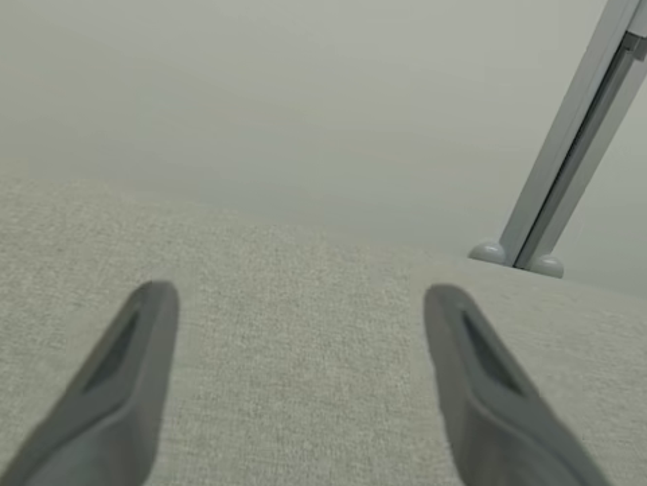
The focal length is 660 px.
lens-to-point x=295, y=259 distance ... 37.2 cm
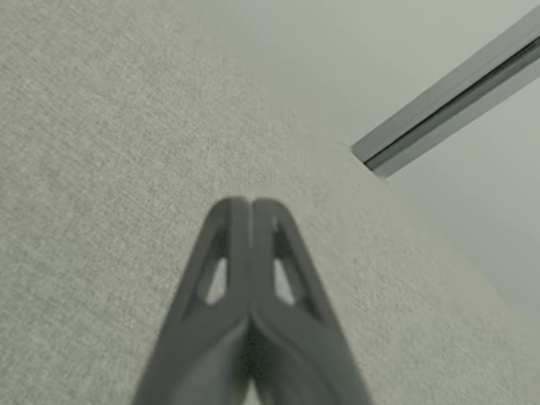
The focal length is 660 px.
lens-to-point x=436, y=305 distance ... 39.7 cm
